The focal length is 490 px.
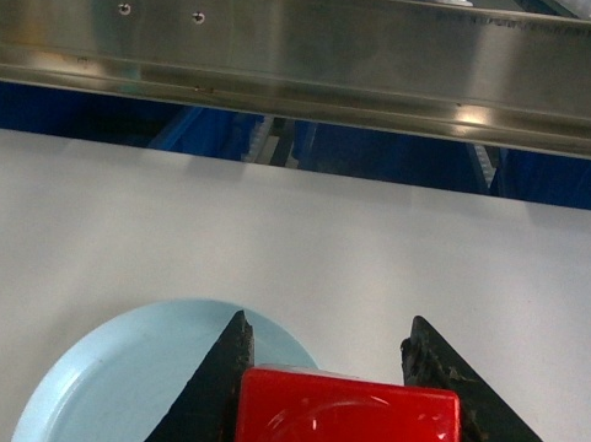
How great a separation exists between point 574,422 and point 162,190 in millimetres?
359

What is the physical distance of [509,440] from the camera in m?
0.066

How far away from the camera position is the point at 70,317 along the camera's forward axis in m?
0.342

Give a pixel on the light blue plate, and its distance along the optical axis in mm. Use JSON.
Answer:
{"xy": [91, 405], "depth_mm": 296}

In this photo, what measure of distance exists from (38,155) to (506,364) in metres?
0.446

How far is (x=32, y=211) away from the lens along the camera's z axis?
416 millimetres

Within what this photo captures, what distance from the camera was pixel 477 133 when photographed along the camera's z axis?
39.1 centimetres

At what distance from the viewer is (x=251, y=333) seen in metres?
0.094

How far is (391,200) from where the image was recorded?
0.454 m

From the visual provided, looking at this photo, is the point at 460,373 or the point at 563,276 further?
the point at 563,276

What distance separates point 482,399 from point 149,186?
0.413m

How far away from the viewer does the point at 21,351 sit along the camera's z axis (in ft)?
1.052

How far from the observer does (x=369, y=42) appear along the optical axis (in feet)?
1.139

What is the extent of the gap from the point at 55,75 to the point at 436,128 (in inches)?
12.58

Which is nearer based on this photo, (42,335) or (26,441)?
(26,441)

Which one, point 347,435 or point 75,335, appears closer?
point 347,435

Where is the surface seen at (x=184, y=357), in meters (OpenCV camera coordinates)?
(-0.073, 0.091, 0.323)

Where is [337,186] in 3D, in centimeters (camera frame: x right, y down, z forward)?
(3.9, -3.3, 46.4)
